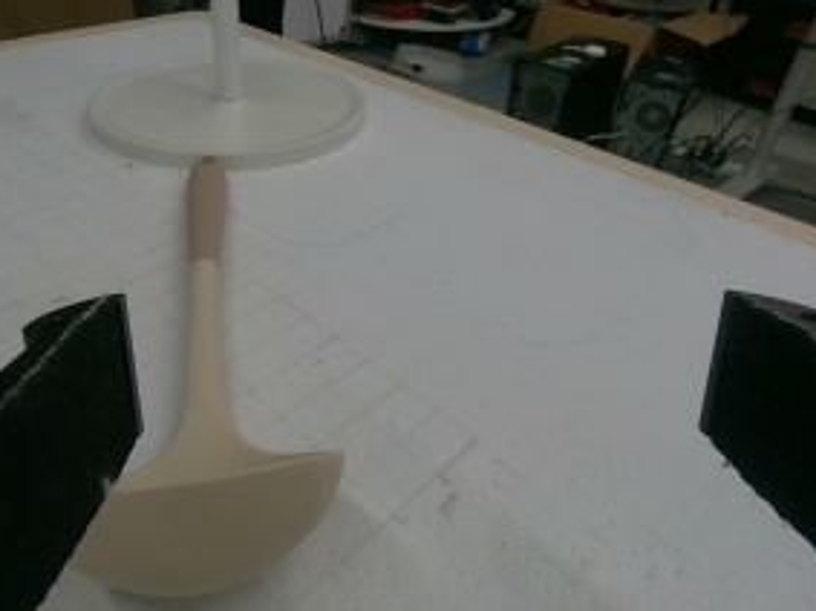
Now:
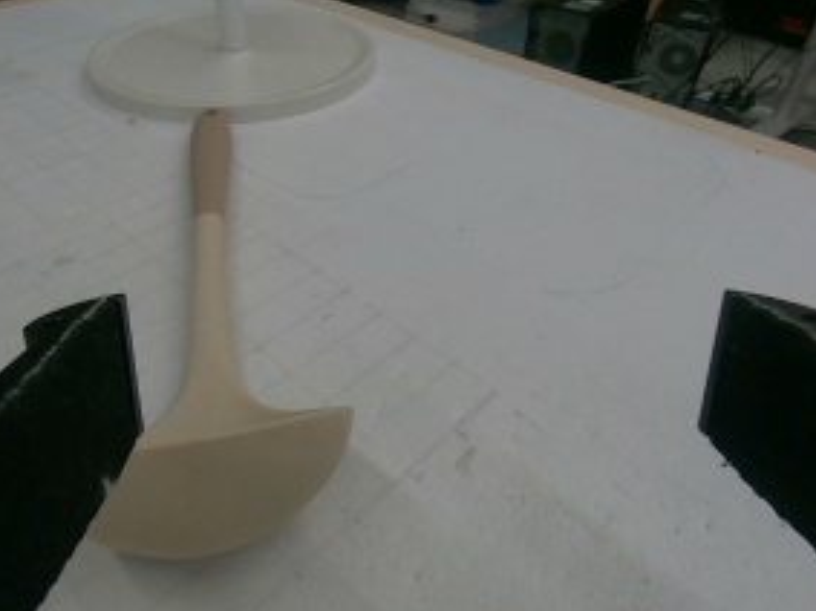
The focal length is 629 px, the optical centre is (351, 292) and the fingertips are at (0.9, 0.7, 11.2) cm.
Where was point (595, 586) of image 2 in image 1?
out of view
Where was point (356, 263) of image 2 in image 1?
[345, 311]
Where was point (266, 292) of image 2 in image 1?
[259, 337]
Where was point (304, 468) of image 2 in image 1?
[294, 510]
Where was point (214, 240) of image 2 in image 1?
[209, 284]
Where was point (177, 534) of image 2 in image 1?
[173, 572]
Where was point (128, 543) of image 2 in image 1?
[120, 579]
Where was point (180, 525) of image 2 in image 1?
[176, 564]
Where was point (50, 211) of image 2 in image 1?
[48, 251]
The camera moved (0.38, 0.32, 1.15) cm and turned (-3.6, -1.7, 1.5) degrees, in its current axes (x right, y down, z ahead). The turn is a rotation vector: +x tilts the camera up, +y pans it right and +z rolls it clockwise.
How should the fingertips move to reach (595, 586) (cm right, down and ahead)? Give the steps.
In image 1: out of view, so can't triangulate
Estimated depth ≈ 17.3 cm
Right of the camera = (x − centre x) × depth / focal length = (595 − 351) × 17.3 / 629 = 6.7 cm
Down from the camera = (y − centre y) × depth / focal length = (586 − 292) × 17.3 / 629 = 8.1 cm
From the fingertips = (right, down, depth) − fingertips = (6.7, 8.1, 17.3) − (0.9, 0.7, 11.2) = (5.8, 7.4, 6.1) cm
Between the fingers? no
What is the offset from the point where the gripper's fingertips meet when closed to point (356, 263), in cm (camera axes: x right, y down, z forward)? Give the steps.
In image 1: (345, 311)
Lens distortion: small
Corrected for the turn = (345, 311) rotated by (3.6, 1.7, -1.5) degrees = (364, 271)
Parallax in x = 364 − 356 = 8 px, too small to triangulate
Estimated depth ≈ 28.4 cm
Right of the camera = (x − centre x) × depth / focal length = (356 − 351) × 28.4 / 629 = 0.2 cm
Down from the camera = (y − centre y) × depth / focal length = (263 − 292) × 28.4 / 629 = -1.3 cm
From the fingertips = (right, down, depth) − fingertips = (0.2, -1.3, 28.4) − (0.9, 0.7, 11.2) = (-0.7, -2.0, 17.2) cm
Between the fingers? no
